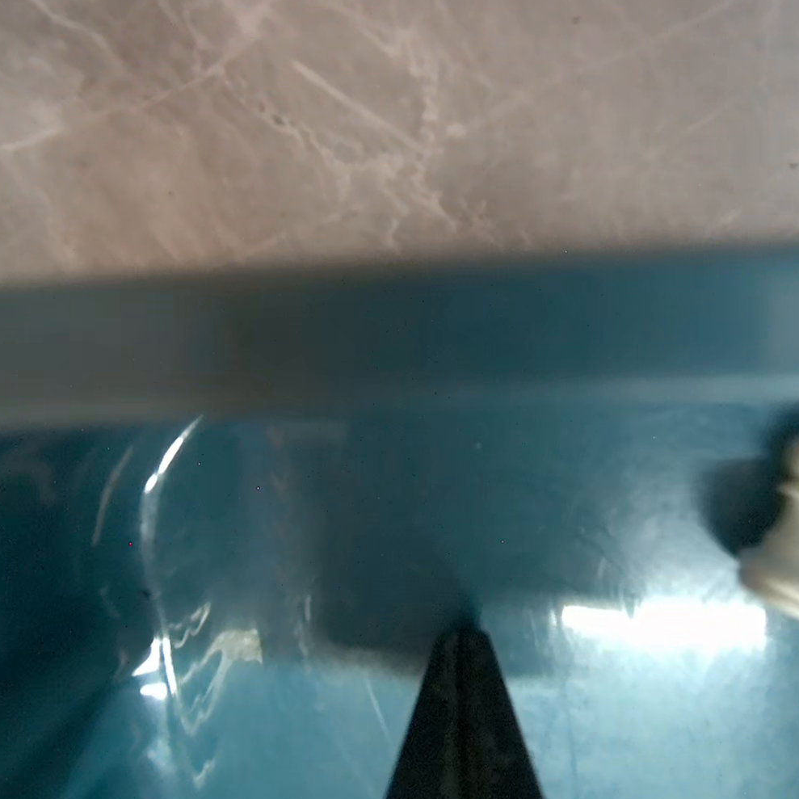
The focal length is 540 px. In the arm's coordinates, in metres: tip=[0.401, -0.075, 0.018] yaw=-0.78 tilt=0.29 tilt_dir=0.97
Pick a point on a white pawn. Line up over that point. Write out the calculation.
White pawn: pixel (792, 570)
Going straight down, the gripper lands at: (460, 649)
Gap right in the image ≈ 0.055 m
Gap up in the image ≈ 0.019 m
Image right, in the arm's axes = (cos(yaw), sin(yaw)) = (cos(-0.78), sin(-0.78)) = (0.711, -0.703)
Image up, in the arm's axes = (-sin(yaw), cos(yaw)) = (0.703, 0.711)
Move = gap right × image right + gap up × image up = 0.055 × (0.711, -0.703) + 0.019 × (0.703, 0.711) = (0.052, -0.025) m
Goal = tip + move = (0.401, -0.075) + (0.052, -0.025) = (0.453, -0.100) m
Distance to move = √(0.052² + (-0.025)²) = 0.058 m
Lined up before the move (within 0.02 m)? 0.058 ≥ 0.02, so no
